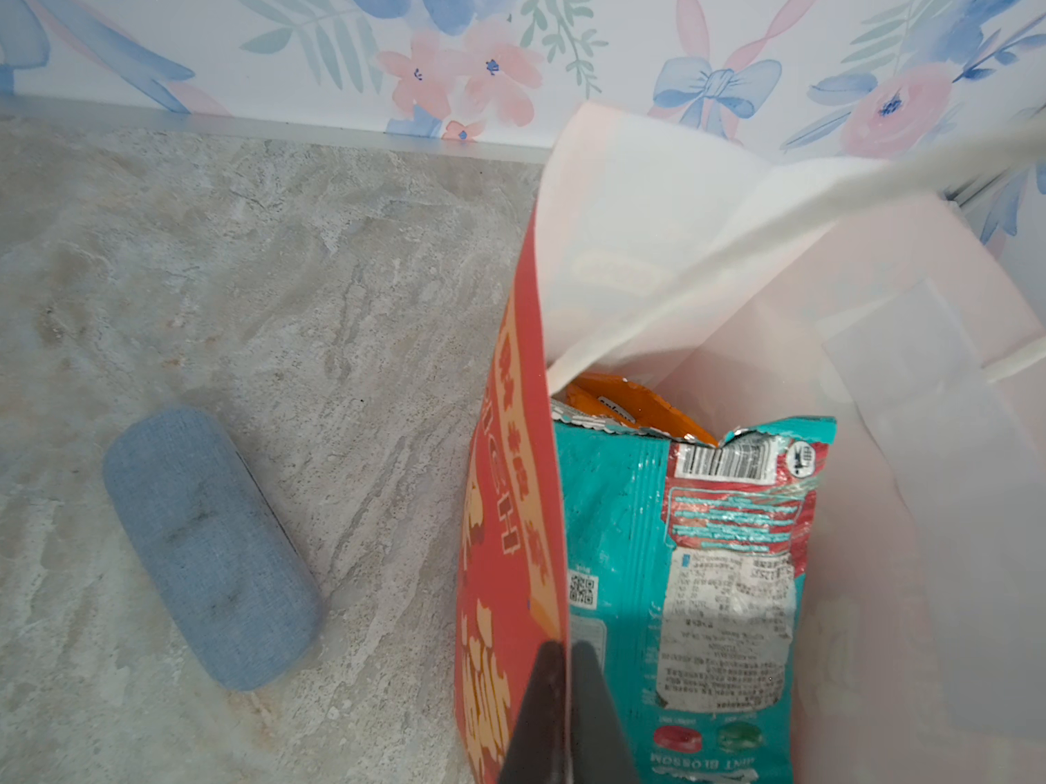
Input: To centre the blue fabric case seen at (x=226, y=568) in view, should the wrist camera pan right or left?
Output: left
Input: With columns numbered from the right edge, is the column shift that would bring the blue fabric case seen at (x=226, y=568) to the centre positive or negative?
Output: negative
